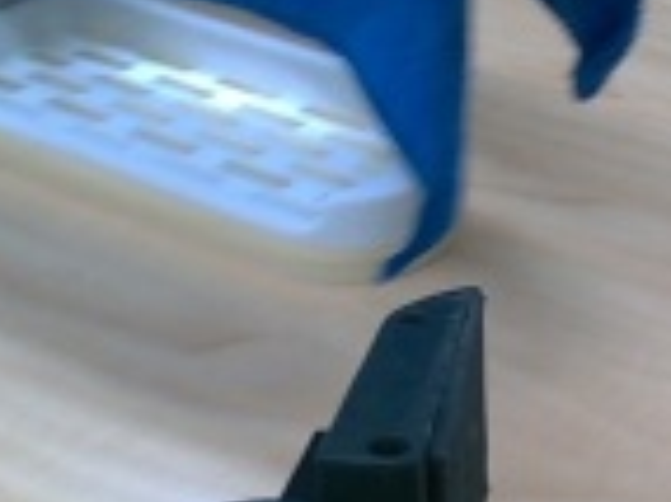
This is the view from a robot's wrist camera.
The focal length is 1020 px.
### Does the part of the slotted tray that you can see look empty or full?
Empty

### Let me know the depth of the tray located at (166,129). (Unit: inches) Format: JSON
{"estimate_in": 12}

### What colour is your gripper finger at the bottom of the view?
My gripper finger is black.

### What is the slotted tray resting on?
The slotted tray is resting on a pale surface with a wood-grain look.

